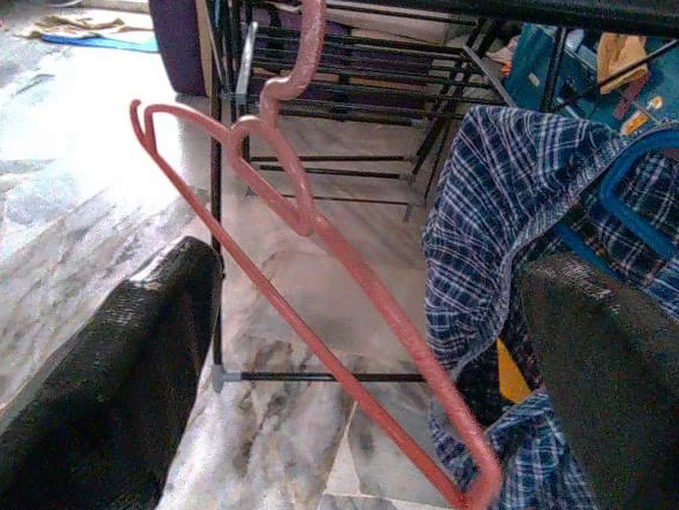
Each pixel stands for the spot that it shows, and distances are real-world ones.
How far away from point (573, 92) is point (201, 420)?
905mm

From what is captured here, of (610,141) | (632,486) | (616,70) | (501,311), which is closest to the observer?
(632,486)

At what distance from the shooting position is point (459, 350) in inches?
18.14

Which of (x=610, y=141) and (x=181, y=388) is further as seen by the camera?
(x=610, y=141)

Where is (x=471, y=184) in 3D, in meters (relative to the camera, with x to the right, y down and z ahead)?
(0.111, -0.059, 0.399)

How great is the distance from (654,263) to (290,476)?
70.6 centimetres

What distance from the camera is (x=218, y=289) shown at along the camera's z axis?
0.326ft

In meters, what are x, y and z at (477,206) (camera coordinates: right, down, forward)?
(0.116, -0.041, 0.400)

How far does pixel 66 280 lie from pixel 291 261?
20.67 inches

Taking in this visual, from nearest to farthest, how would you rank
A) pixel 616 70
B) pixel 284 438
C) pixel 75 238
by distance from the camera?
pixel 616 70 < pixel 284 438 < pixel 75 238

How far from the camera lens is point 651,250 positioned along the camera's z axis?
1.022 ft

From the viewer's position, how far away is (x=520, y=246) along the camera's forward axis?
377mm

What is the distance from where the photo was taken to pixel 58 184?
1314 mm

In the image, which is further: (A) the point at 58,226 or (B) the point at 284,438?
(A) the point at 58,226

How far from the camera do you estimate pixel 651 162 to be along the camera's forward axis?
0.979 feet

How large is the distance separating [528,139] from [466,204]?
0.077 meters

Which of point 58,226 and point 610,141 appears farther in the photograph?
point 58,226

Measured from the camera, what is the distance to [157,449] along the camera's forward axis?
2.80 inches

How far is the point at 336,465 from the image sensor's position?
84.8 centimetres

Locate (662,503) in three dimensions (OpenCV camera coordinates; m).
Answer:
(0.044, 0.034, 0.065)

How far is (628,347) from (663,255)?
283mm

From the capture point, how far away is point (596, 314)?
7.7 cm

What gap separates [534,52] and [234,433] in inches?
37.52
